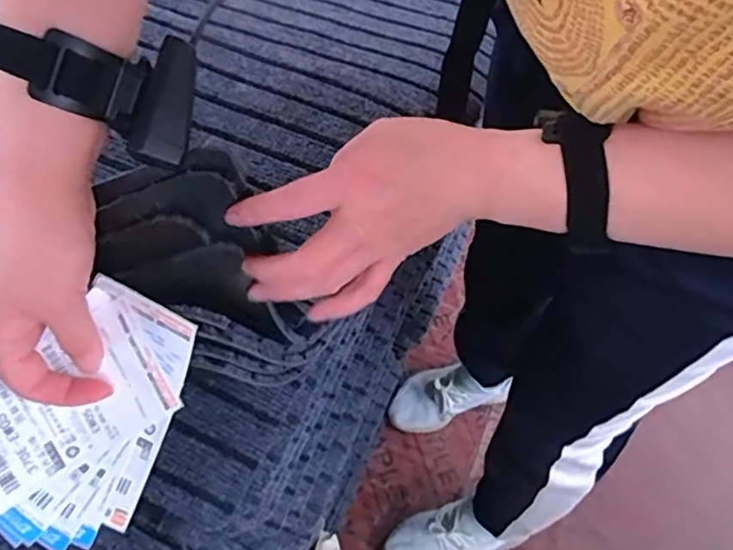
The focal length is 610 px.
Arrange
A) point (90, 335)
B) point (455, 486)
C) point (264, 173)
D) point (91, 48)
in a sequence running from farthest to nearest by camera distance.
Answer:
point (455, 486) > point (264, 173) > point (90, 335) > point (91, 48)

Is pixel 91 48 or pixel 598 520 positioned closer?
pixel 91 48

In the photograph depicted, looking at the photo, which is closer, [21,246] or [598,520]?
[21,246]

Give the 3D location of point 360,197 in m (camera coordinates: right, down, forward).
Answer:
(-0.004, -0.044, 0.345)

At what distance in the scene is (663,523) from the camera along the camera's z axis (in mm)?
1128

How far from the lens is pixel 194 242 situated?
0.37m

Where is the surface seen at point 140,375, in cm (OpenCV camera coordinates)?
(-13.3, 5.9, 36.2)

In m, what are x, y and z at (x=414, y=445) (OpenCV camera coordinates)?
(0.090, 0.317, 1.167)

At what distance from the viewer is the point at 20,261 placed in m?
0.31

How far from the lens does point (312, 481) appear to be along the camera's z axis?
61.7 centimetres

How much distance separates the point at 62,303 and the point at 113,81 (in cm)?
12.0

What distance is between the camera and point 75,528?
14.17 inches

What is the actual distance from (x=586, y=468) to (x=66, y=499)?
22.29 inches

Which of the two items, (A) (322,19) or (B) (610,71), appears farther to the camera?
(A) (322,19)

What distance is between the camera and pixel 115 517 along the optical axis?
362 mm

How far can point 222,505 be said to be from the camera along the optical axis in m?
0.44

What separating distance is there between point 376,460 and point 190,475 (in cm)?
73.7

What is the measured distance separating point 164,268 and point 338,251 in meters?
0.11

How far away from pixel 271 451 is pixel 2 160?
279 millimetres

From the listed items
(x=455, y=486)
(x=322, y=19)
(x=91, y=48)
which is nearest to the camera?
(x=91, y=48)

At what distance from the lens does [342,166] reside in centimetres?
34.9

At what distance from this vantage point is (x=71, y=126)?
0.31 metres

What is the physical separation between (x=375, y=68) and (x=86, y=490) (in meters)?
0.53
